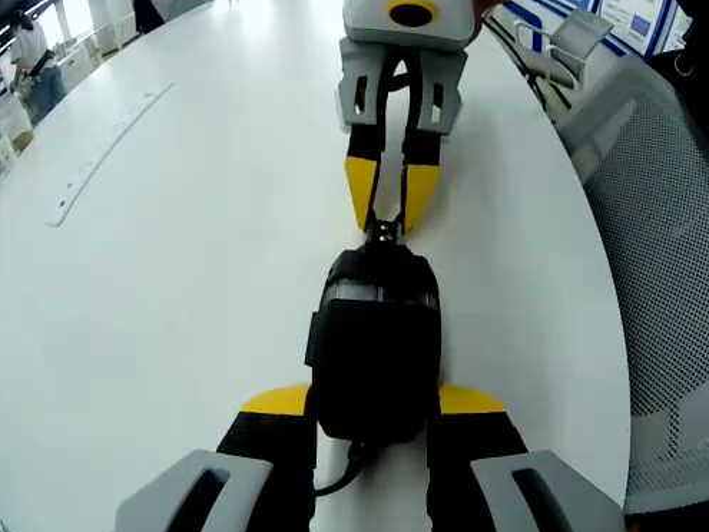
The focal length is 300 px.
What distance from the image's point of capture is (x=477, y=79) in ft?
1.165

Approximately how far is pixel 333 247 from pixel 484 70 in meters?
0.401

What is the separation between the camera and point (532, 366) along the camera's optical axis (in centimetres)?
16.8

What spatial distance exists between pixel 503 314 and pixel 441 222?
0.276 feet

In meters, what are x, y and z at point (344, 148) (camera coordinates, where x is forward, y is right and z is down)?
(0.266, -0.011, -0.108)

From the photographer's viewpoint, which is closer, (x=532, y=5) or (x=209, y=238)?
(x=209, y=238)

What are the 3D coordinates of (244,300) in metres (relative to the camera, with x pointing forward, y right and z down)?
(0.194, -0.074, 0.024)

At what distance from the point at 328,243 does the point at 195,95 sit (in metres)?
0.338

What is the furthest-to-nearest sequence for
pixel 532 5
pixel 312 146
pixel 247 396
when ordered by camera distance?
1. pixel 532 5
2. pixel 312 146
3. pixel 247 396

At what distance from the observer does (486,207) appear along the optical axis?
0.760ft

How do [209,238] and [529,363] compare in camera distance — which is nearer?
[529,363]

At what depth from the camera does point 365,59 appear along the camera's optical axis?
0.532ft

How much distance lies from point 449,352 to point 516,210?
14.1cm

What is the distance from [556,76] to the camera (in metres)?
1.173

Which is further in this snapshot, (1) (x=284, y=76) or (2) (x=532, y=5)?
(2) (x=532, y=5)

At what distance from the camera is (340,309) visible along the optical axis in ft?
0.300

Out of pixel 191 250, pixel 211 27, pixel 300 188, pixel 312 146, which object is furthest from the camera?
pixel 211 27

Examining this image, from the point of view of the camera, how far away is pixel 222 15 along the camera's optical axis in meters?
0.652

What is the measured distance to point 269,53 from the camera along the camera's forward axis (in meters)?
0.406

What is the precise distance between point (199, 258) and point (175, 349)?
0.231 ft

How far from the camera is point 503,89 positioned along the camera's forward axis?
0.344 meters

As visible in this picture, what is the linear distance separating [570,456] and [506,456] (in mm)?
149

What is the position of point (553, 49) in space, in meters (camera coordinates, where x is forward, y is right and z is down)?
(1.232, 1.239, -1.365)
